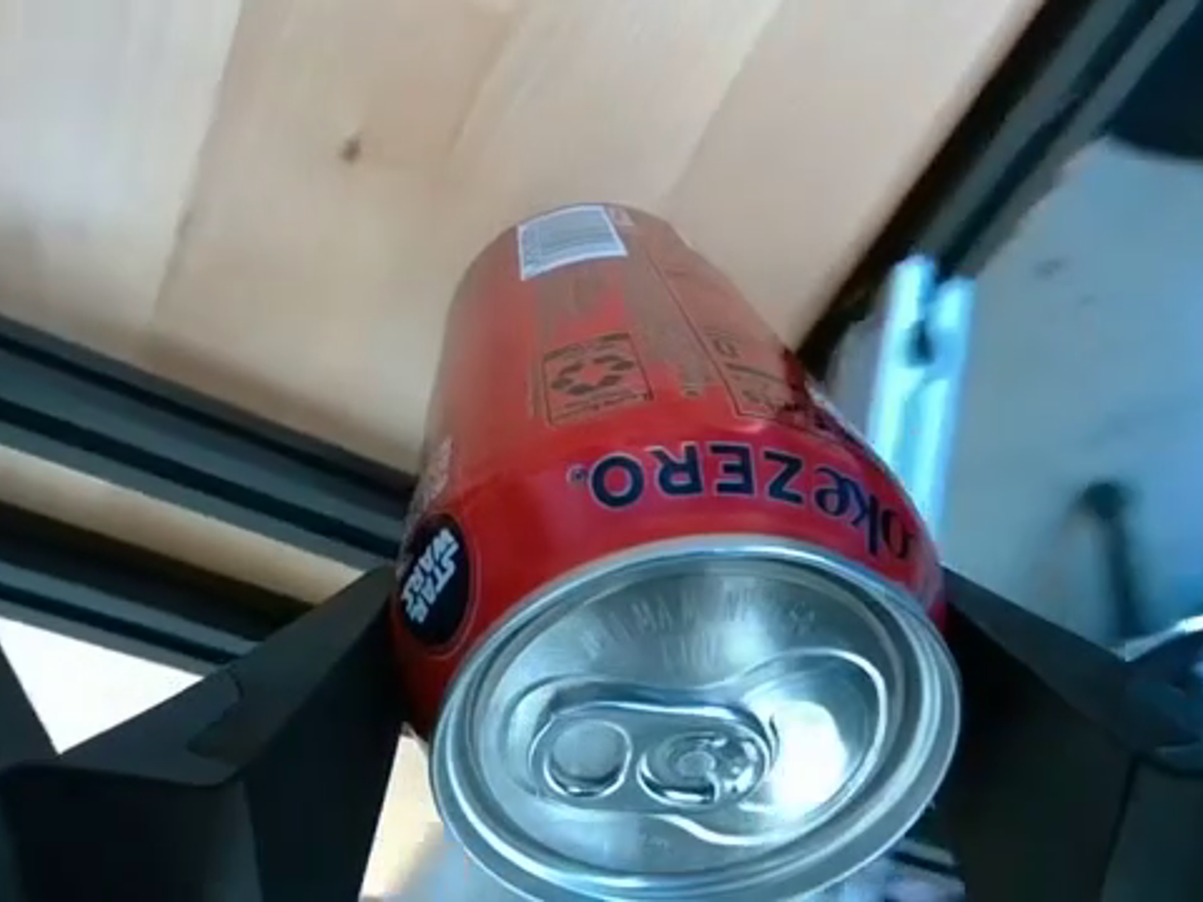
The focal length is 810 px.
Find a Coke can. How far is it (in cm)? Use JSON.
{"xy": [680, 672], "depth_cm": 7.7}
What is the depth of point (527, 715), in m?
0.078
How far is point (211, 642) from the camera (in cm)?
21.8
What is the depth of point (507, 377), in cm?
9.9
